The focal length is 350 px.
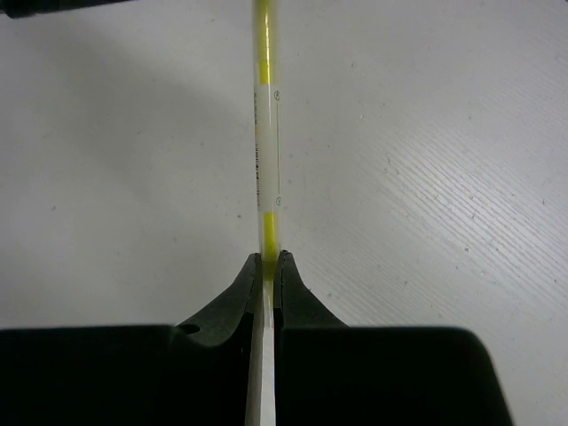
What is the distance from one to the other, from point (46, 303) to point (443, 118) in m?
0.357

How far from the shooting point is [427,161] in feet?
0.862

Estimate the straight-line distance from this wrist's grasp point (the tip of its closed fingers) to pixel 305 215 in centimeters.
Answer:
12.6

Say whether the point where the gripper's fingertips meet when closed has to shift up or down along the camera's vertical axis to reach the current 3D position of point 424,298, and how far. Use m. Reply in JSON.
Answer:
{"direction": "down", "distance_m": 0.043}

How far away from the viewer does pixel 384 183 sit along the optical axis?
0.266 m

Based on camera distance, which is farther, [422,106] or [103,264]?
[103,264]

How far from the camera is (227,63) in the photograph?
0.283m

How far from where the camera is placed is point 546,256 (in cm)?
25.1

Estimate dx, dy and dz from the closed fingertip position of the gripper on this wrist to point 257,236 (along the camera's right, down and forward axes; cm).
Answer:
(-1.7, -0.3, 12.7)

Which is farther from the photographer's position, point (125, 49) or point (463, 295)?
point (125, 49)

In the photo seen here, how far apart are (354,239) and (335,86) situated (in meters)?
0.119

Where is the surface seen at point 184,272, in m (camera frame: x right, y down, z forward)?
(-0.082, 0.046, 0.283)

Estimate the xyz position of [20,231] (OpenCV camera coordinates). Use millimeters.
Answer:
(-230, 14, 301)

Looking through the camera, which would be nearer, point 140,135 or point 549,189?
point 549,189

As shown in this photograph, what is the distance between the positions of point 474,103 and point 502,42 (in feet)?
0.164

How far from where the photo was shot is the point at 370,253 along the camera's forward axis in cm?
26.6

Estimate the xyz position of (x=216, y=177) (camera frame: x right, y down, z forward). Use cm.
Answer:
(-5.5, -3.0, 28.1)

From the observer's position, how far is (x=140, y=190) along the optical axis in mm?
288

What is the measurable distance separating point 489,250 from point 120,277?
290 millimetres

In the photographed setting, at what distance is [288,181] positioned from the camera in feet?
0.900

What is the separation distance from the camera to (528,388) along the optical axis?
0.822 feet

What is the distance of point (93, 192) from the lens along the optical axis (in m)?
0.293

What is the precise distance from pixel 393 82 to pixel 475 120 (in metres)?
0.067

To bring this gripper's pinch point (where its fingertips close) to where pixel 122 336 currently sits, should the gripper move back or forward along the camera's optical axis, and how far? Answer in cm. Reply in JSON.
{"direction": "back", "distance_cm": 11.6}

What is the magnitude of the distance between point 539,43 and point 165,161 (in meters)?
0.298
